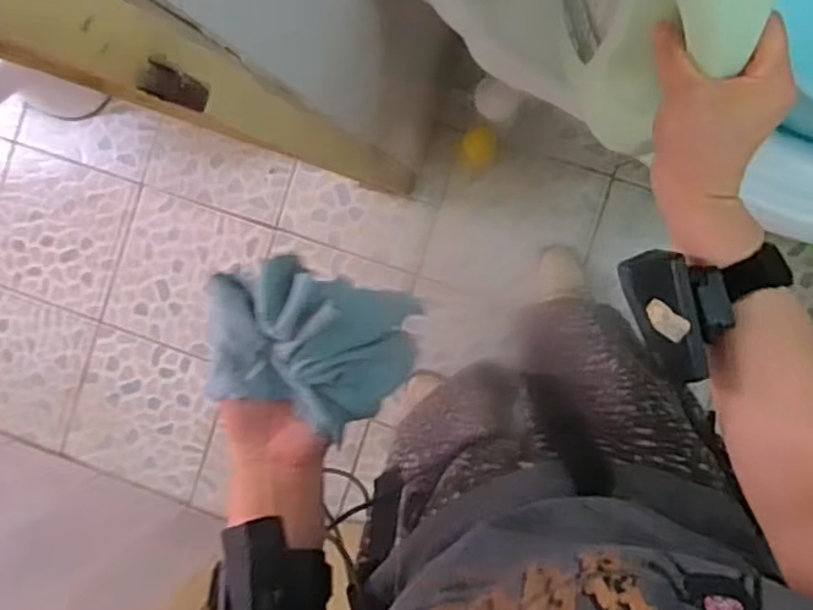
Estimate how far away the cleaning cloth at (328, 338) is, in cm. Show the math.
Endpoints: (208, 349), (418, 349)
Actual size ≈ 13.5 cm
Size in pixels = 418 - 208 = 210 px
Focal length ≈ 720 px
Depth = focal length · actual size / size in pixels = 720 · 13.5 / 210 = 46.3 cm
